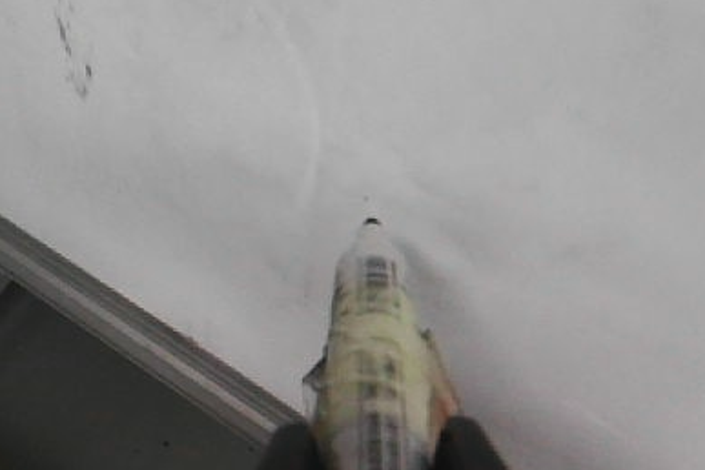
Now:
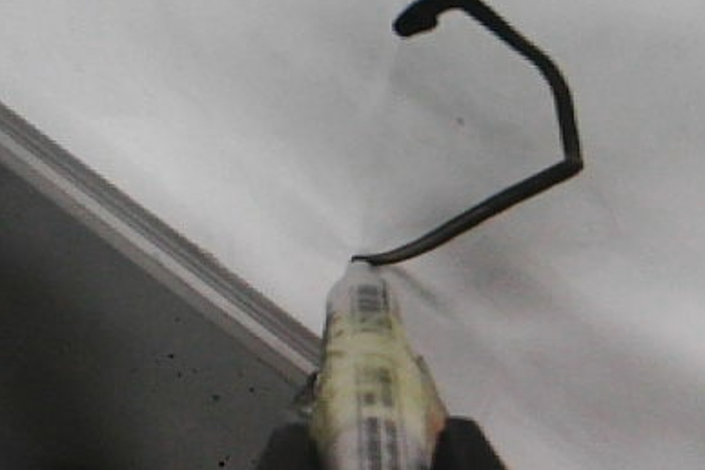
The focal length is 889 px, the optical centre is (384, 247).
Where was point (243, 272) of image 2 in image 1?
[217, 352]
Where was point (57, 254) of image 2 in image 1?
[48, 440]
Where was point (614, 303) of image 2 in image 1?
[487, 328]
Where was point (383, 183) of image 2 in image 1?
[319, 256]
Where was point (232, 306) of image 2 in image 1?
[209, 383]
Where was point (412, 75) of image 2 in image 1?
[333, 171]
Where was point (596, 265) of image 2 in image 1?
[471, 299]
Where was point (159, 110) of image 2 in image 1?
[153, 221]
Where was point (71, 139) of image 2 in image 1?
[83, 256]
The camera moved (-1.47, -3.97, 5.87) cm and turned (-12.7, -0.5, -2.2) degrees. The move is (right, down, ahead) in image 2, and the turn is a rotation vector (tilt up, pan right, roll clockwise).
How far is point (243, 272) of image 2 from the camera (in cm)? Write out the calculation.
Same point in image 1: (217, 352)
Lens distortion: small
Corrected for the turn = (217, 352) rotated by (12.7, 0.5, 2.2) degrees = (225, 148)
Parallax in y = 148 - 272 = -124 px
Pixels from centre = 148 - 247 = -99 px
Depth = (focal length * move down - pixels from centre * move ahead) / parallax = (889 * (-3.97) - (-99) * 5.87) / (-124) = (-3529.33 - (-581.13)) / (-124) = -2948.2 / (-124) = 23.8 cm
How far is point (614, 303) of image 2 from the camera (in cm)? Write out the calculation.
Same point in image 1: (487, 328)
Lens distortion: small
Corrected for the turn = (487, 328) rotated by (12.7, 0.5, 2.2) degrees = (496, 134)
Parallax in y = 134 - 303 = -169 px
Pixels from centre = 134 - 247 = -113 px
Depth = (focal length * move down - pixels from centre * move ahead) / parallax = (889 * (-3.97) - (-113) * 5.87) / (-169) = (-3529.33 - (-663.31)) / (-169) = -2866.02 / (-169) = 17.0 cm
